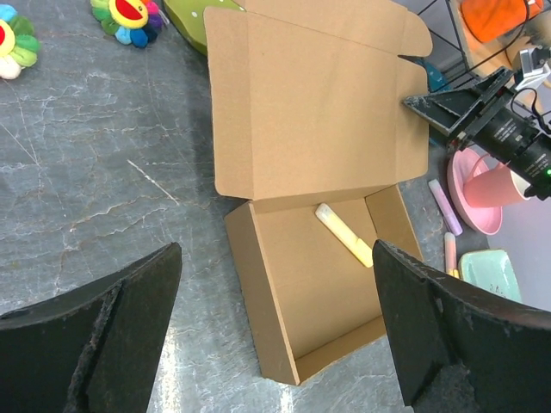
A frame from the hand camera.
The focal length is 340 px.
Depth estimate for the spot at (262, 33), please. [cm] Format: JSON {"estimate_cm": 32.8}
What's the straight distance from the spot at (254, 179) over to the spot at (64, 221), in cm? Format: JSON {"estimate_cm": 17.4}
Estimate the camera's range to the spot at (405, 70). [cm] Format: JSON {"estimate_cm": 47.6}
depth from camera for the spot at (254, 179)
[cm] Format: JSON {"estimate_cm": 33.4}
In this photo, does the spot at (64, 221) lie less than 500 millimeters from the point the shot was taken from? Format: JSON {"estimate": true}
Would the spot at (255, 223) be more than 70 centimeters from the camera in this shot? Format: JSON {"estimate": false}
